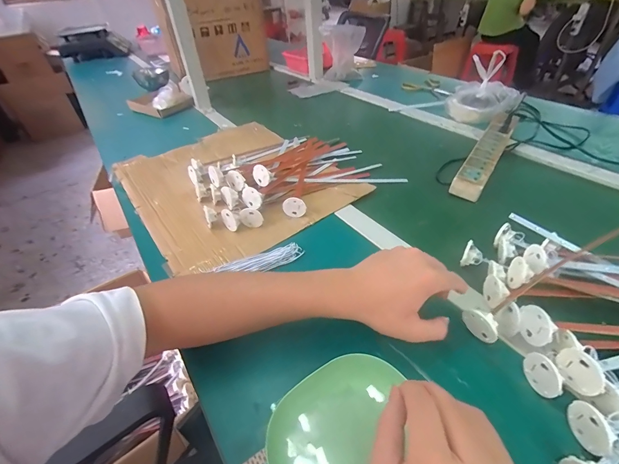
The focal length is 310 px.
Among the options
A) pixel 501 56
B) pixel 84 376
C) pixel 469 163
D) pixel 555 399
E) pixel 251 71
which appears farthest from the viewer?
pixel 251 71

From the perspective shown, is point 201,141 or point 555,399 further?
point 201,141

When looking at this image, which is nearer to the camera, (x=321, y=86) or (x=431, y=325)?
(x=431, y=325)

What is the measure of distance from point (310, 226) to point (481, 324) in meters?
0.282

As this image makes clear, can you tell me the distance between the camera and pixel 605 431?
249 mm

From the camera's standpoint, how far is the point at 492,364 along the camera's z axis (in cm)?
32.8

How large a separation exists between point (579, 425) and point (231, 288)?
33.6 centimetres

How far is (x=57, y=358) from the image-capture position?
0.773 ft

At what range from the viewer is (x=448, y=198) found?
58.1cm

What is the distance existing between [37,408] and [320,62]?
1.257 meters

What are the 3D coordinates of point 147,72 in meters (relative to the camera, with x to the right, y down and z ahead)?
(-0.635, -0.625, 1.221)

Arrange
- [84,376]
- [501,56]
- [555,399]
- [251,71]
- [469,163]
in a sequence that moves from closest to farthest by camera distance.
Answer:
[84,376] → [555,399] → [469,163] → [501,56] → [251,71]

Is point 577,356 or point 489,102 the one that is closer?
point 577,356

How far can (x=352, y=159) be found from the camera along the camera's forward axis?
0.687 m

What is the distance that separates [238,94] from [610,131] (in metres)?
1.140

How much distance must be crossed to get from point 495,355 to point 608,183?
0.506m

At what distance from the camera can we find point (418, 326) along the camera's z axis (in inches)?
12.22

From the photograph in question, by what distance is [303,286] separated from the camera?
1.047 ft

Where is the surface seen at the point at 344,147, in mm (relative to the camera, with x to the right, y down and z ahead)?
(82, -200, 738)

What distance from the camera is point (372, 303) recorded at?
309 millimetres

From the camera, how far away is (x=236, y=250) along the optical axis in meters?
0.500

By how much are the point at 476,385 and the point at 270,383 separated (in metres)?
0.212

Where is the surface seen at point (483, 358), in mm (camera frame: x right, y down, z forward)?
(185, 135, 332)
